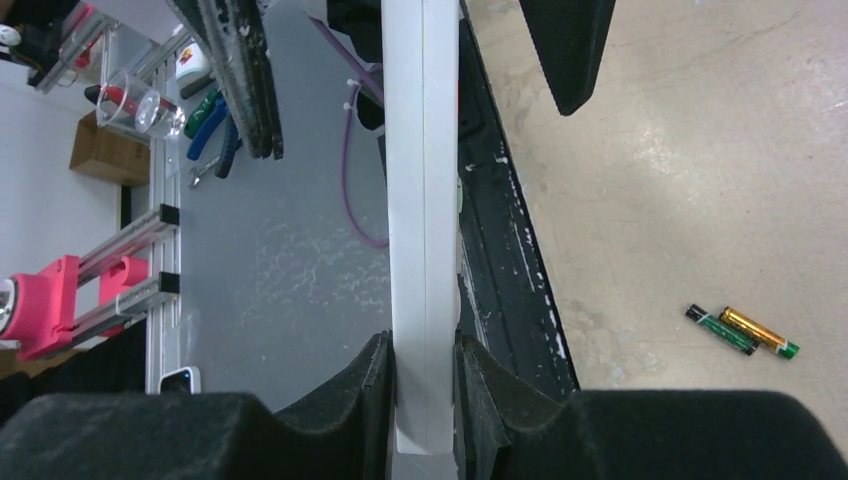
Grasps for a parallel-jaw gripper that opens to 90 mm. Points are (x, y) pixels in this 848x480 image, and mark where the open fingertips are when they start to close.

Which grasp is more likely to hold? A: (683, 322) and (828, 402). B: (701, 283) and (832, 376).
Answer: B

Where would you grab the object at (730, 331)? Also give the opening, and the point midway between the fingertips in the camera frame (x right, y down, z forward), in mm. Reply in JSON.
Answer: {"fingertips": [[716, 355], [758, 302]], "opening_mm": 43, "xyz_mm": [198, 54, 278]}

